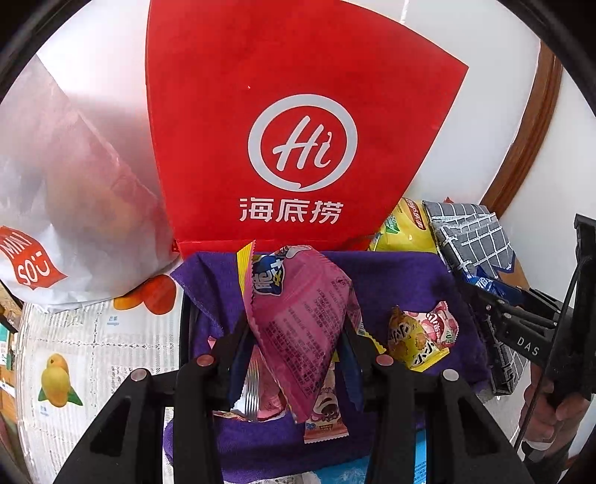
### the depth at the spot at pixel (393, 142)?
Approximately 157mm

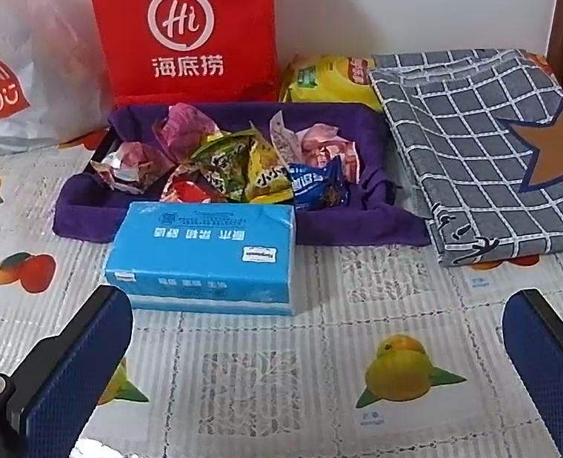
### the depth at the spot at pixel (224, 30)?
Approximately 504mm

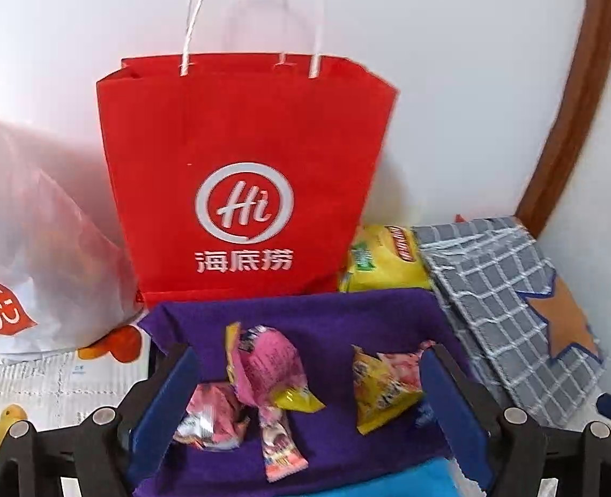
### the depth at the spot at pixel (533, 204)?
Approximately 552mm

